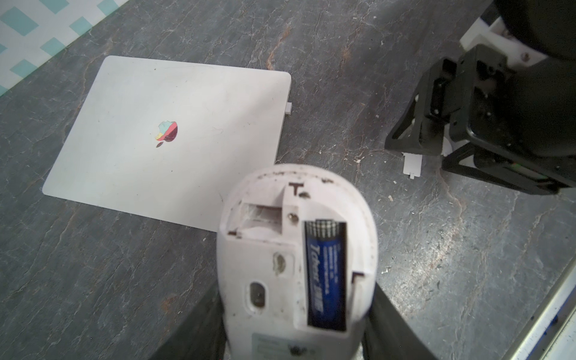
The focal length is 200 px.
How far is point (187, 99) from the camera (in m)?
0.289
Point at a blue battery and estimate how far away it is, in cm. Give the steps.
Pixel: (325, 231)
Edges: (325, 219), (325, 328)
Size in pixels = 328 - 219 = 109 px
True size ≈ 3.7 cm
Distance from the camera = focal length * true size / size in pixels = 200 * 3.7 / 109 = 6.8 cm
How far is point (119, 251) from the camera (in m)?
0.247
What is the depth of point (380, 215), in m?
0.228
